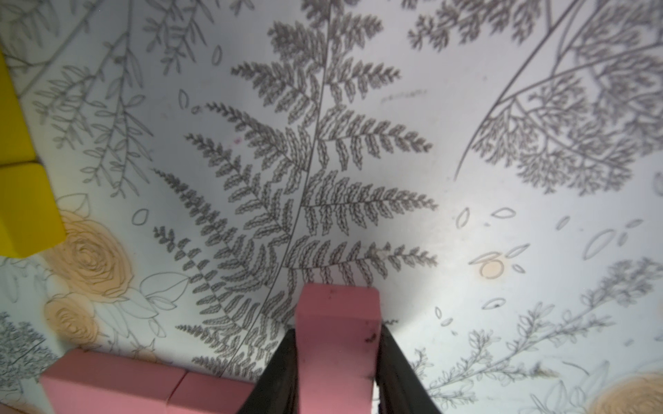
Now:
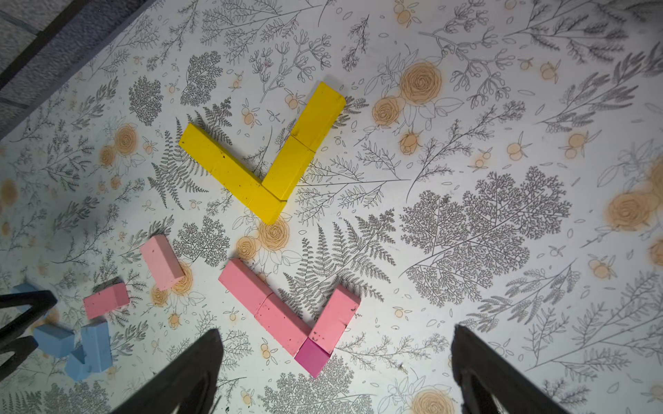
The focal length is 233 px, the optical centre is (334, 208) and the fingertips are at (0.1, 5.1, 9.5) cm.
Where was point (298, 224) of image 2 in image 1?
[115, 204]
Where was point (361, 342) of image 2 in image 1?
[423, 367]
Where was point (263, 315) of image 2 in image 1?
out of view
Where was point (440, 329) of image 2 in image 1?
[629, 245]
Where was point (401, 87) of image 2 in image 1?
out of view
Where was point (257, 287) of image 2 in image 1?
[141, 388]
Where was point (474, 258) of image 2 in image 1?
out of view
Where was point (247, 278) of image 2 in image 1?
[110, 382]
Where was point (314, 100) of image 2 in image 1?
out of view
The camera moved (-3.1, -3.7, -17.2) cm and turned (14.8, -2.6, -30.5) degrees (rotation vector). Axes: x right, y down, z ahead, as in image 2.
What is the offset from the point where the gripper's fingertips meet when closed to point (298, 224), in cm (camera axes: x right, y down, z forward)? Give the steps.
In image 1: (115, 204)
Lens distortion: small
With the camera's turn undone = (115, 204) rotated by (-14.8, 2.6, 30.5) degrees = (155, 159)
Disparity in x = 155 - 298 = -143 px
Pixels from centre = 155 - 334 = -179 px
Depth = (focal length * move right - pixels from centre * move ahead) / disparity = (233 * (-3.1) - (-179) * (-17.2)) / (-143) = (-722.3 - 3078.8) / (-143) = -3801.1 / (-143) = 26.6 cm
Right of the camera: about -4.2 cm
Down from the camera: about 1.7 cm
From the fingertips = (right, down, depth) - fingertips = (-4.2, 1.7, 26.6) - (0.1, 5.1, 9.5) = (-4.3, -3.4, 17.1) cm
Would closing now pinch that exact spot? no
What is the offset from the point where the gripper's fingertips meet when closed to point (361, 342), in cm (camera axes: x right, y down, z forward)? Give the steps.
In image 1: (423, 367)
Lens distortion: small
With the camera's turn undone = (423, 367) rotated by (-14.8, 2.6, 30.5) degrees = (321, 515)
Disparity in y = 515 - 342 = 173 px
Pixels from centre = 515 - 208 = 307 px
Depth = (focal length * move down - pixels from centre * move ahead) / disparity = (233 * (-3.7) - 307 * (-17.2)) / 173 = (-862.1 - (-5280.4)) / 173 = 4418.3 / 173 = 25.5 cm
Right of the camera: about 3.0 cm
Down from the camera: about 13.7 cm
From the fingertips = (right, down, depth) - fingertips = (3.0, 13.7, 25.5) - (0.1, 5.1, 9.5) = (2.9, 8.6, 16.0) cm
Would closing now pinch that exact spot? no
